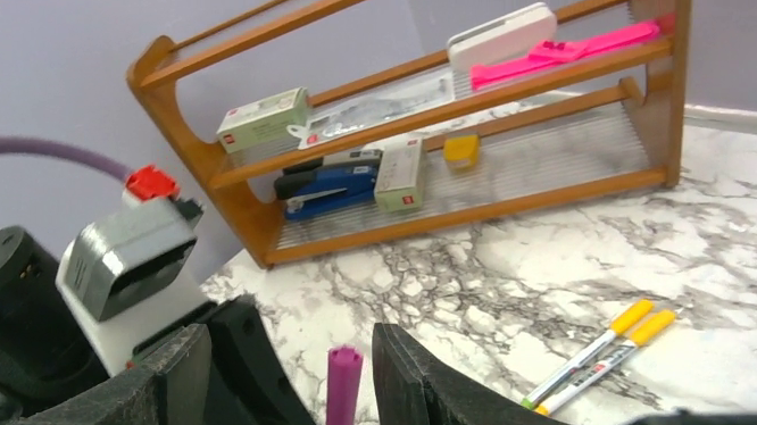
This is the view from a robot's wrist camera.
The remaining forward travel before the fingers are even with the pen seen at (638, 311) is 16 cm.
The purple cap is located 3 cm from the end effector's fingertips.
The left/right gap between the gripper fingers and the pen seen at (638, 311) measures 28 cm to the right.
